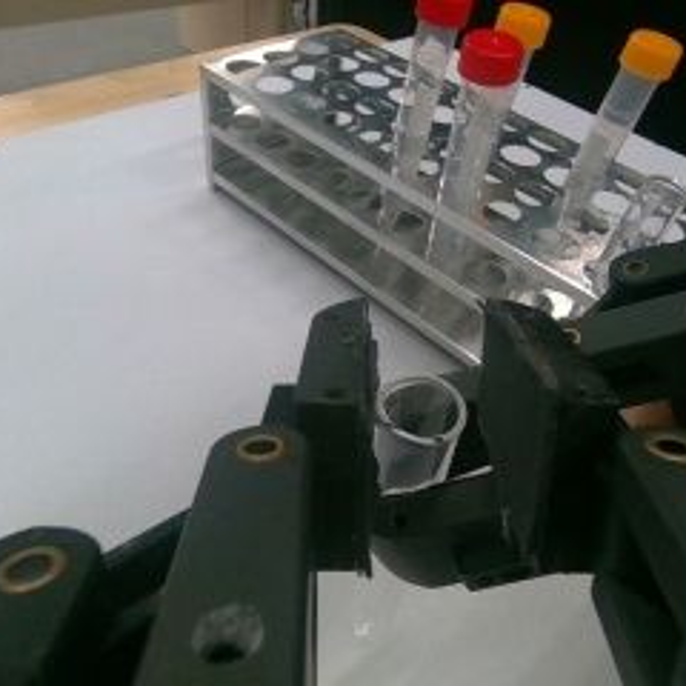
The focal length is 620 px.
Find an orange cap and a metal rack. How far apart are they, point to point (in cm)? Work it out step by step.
Orange cap: pixel (650, 55), depth ~ 23.6 cm
Metal rack: pixel (301, 95), depth ~ 30.1 cm
Offset in the image plane ~ 14.0 cm
Depth offset = 30.1 - 23.6 = 6.5 cm
Straight-line distance = sqrt(offset in the image plane**2 + depth offset**2) = sqrt(14.0**2 + 6.5**2) = 15.4 cm
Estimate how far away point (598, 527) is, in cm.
7.8
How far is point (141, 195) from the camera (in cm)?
35.0
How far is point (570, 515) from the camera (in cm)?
8.1
